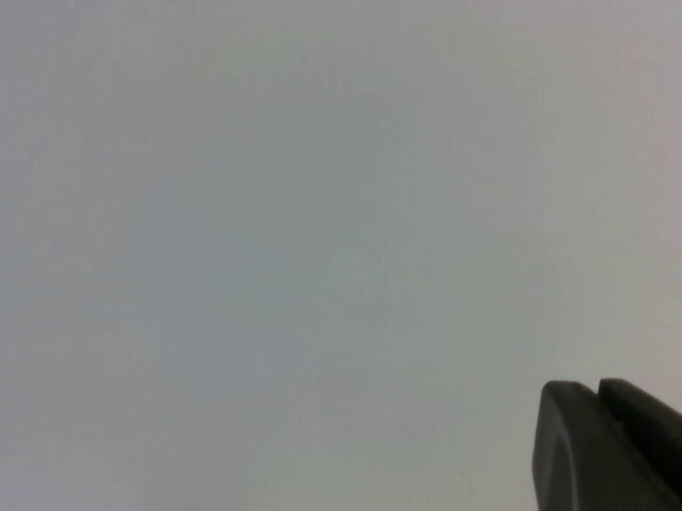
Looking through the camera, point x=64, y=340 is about 0.59 m away.
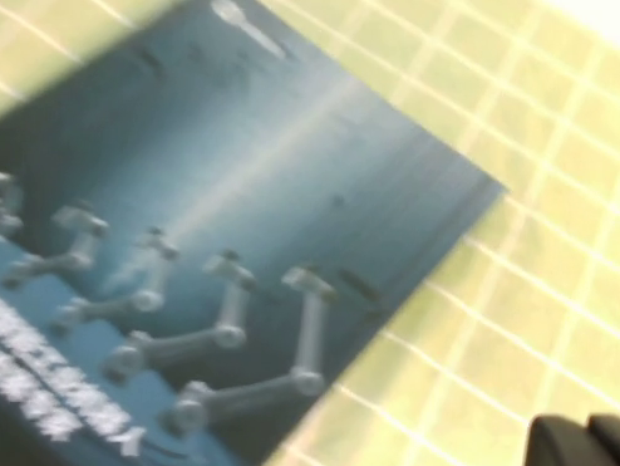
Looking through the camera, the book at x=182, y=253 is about 0.37 m away.
